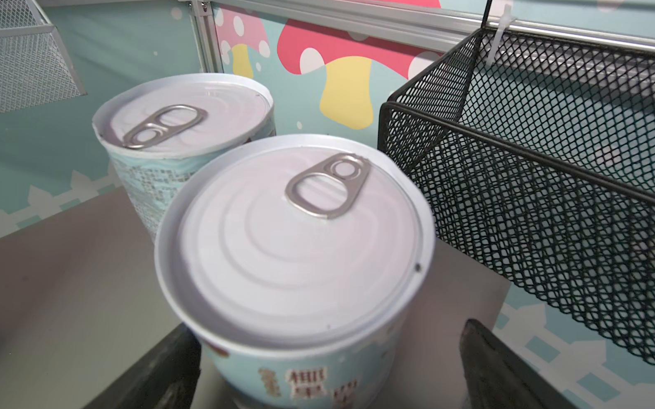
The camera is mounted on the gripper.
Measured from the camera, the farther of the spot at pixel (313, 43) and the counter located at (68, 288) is the spot at pixel (313, 43).
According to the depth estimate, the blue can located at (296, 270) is 6.9 centimeters from the camera.
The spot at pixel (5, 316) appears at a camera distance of 12.2 centimeters.
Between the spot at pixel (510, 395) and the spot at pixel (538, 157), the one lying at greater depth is the spot at pixel (538, 157).
